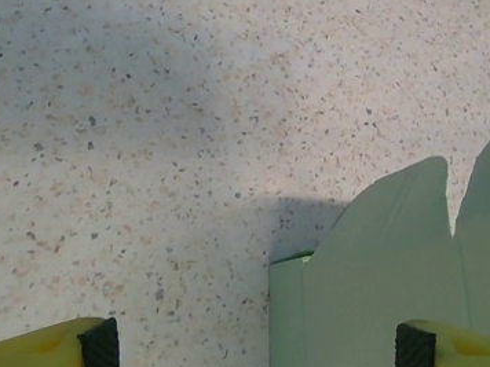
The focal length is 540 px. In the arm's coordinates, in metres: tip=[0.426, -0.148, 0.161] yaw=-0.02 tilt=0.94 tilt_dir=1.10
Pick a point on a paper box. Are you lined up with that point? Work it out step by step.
Paper box: at (399, 287)
Going straight down, the gripper lands at: (67, 340)
Error right in the picture ≈ 0.067 m
Error up in the picture ≈ 0.015 m
Picture right, in the arm's axes = (cos(yaw), sin(yaw)) = (cos(-0.02), sin(-0.02)) = (1.000, -0.020)
Picture up, in the arm's axes = (-sin(yaw), cos(yaw)) = (0.020, 1.000)
Move = error right × picture right + error up × picture up = 0.067 × (1.000, -0.020) + 0.015 × (0.020, 1.000) = (0.067, 0.014) m
New position = tip + move = (0.426, -0.148) + (0.067, 0.014) = (0.493, -0.134) m
Distance to move = √(0.067² + 0.014²) = 0.068 m
Lined up (within 0.02 m)? 0.068 ≥ 0.02, so no
